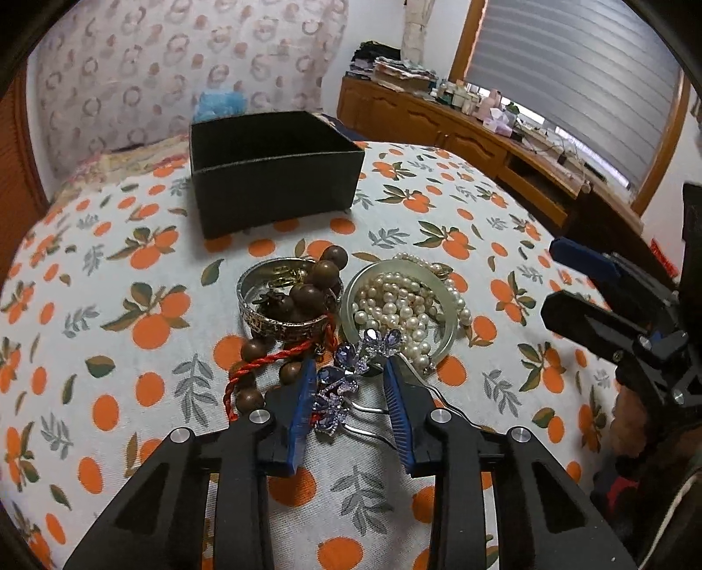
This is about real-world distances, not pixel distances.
Straight-line distance, the spot at 546,365 to the spot at 509,94: 1.871 m.
In this image, the depth of the spot at 509,94 is roughly 1.123 m.
The spot at 469,328 and the spot at 330,159 are 0.155 m apart.
From where the picture was taken, the spot at 469,328 is about 0.174 m away.
The camera is separated from the spot at 438,203 by 0.273 m.
Taking depth into account, the spot at 438,203 and the spot at 222,105 are 1.910 m apart.
From the viewpoint of this photo, the spot at 330,159 is 0.176 m away.
Seen from the camera, the spot at 460,355 lies at a depth of 0.159 m.
